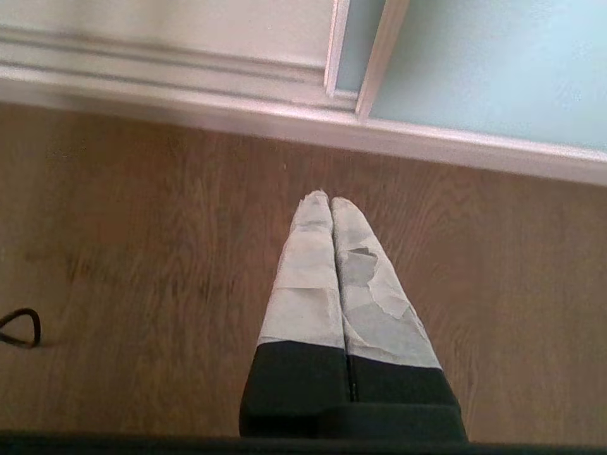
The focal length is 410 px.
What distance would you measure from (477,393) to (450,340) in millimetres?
83

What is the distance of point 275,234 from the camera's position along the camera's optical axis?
2.114 ft

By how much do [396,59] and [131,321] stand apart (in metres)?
0.52

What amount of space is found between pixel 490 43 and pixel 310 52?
286 millimetres

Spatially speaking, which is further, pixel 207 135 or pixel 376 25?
pixel 207 135

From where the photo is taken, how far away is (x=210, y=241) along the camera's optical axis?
25.13 inches

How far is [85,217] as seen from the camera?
63.7 cm

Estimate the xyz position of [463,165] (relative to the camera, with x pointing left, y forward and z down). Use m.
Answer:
(-0.266, 0.681, -0.102)

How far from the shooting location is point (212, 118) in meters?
0.65

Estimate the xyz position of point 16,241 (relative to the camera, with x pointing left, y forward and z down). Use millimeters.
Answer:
(454, 624, 23)

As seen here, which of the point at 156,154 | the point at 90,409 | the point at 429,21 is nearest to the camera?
the point at 429,21

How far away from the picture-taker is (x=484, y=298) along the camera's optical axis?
2.088ft

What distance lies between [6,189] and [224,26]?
44.1cm

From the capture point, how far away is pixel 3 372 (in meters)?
0.58

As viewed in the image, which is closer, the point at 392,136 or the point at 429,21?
the point at 429,21

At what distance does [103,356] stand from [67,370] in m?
0.06

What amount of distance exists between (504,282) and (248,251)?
1.323ft

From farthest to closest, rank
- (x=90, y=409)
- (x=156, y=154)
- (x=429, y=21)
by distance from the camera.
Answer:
(x=156, y=154)
(x=90, y=409)
(x=429, y=21)

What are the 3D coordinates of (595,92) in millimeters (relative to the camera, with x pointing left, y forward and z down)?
(-346, 486, -160)

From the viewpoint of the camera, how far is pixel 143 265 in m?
0.62

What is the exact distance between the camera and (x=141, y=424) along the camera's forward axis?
0.57 metres

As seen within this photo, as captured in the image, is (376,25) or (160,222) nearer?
(376,25)

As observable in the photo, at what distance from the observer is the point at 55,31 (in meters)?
0.63
